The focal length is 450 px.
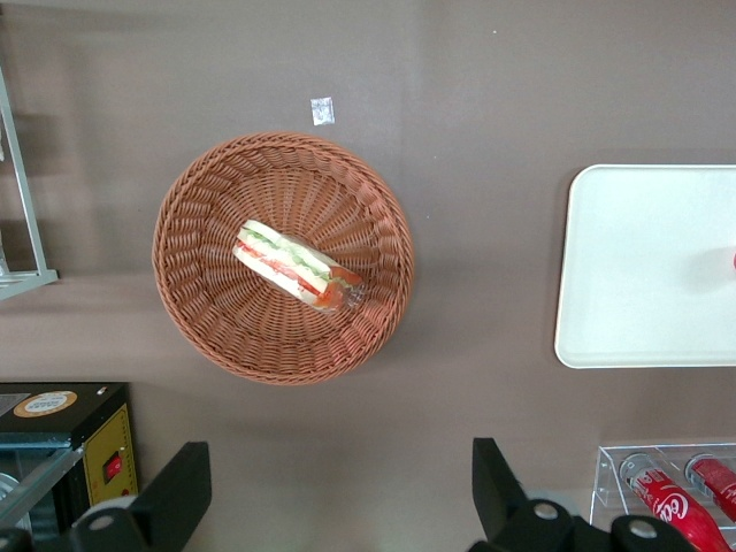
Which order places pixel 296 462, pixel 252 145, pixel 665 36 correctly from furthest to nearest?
pixel 296 462
pixel 665 36
pixel 252 145

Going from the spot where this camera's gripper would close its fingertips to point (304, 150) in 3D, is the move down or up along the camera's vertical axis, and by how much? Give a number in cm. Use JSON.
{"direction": "up", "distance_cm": 19.8}

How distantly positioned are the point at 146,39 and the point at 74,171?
17.8cm

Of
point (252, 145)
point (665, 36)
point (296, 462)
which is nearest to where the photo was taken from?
point (252, 145)

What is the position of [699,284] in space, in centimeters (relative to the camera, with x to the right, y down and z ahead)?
(42.6, 0.3, 57.5)

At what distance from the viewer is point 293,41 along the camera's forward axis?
504 millimetres

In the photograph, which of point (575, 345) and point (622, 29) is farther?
point (575, 345)

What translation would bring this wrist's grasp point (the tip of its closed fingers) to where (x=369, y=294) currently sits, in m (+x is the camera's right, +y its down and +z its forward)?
(0.010, -0.037, 0.392)

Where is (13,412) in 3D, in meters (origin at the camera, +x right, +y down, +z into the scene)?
(-0.419, 0.152, 0.520)

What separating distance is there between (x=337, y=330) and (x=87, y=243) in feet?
1.08

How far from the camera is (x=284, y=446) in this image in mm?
627

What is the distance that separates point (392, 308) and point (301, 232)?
143 mm

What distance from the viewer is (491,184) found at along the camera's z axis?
1.792 ft

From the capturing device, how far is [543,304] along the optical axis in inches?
22.95

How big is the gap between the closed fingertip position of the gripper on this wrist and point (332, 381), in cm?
45.0

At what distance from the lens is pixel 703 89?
52.4 cm

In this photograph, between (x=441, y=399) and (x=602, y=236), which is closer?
(x=602, y=236)

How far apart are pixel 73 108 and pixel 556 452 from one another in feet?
2.52

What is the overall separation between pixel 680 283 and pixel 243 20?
0.62 m

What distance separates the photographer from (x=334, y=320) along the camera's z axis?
568 millimetres

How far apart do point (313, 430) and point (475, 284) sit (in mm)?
300

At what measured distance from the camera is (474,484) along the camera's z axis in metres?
0.14

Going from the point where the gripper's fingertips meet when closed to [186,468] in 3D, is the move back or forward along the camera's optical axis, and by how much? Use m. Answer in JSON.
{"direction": "back", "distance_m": 0.035}

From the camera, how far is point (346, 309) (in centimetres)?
56.5

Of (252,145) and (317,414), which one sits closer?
(252,145)

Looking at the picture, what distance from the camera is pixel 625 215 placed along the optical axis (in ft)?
1.81

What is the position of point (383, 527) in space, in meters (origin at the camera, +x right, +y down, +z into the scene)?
(0.018, 0.365, 0.661)
